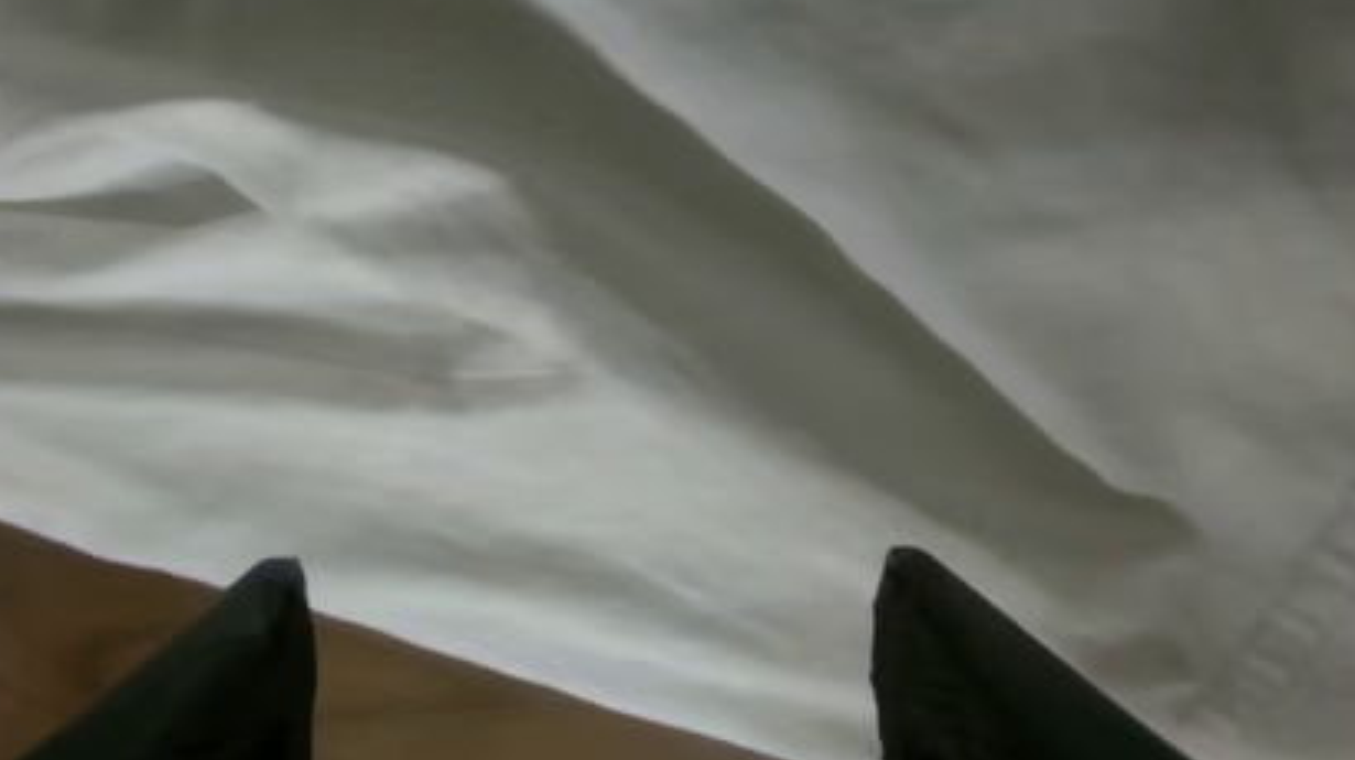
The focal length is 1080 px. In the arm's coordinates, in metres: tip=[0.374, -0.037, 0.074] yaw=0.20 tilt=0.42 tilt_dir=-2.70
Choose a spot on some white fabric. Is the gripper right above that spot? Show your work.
White fabric: pixel (613, 150)
Spot straight below the gripper: (813, 215)
Gap right in the picture ≈ -0.033 m
Gap up in the picture ≈ 0.005 m
Picture right, in the arm's axes = (cos(yaw), sin(yaw)) = (cos(0.20), sin(0.20)) = (0.980, 0.199)
Picture up, in the arm's axes = (-sin(yaw), cos(yaw)) = (-0.199, 0.980)
Move = gap right × picture right + gap up × picture up = -0.033 × (0.980, 0.199) + 0.005 × (-0.199, 0.980) = (-0.033, -0.002) m
New position = tip + move = (0.374, -0.037) + (-0.033, -0.002) = (0.341, -0.039) m
Distance to move = √((-0.033)² + (-0.002)²) = 0.033 m
Lined up (within 0.02 m)? 0.033 ≥ 0.02, so no
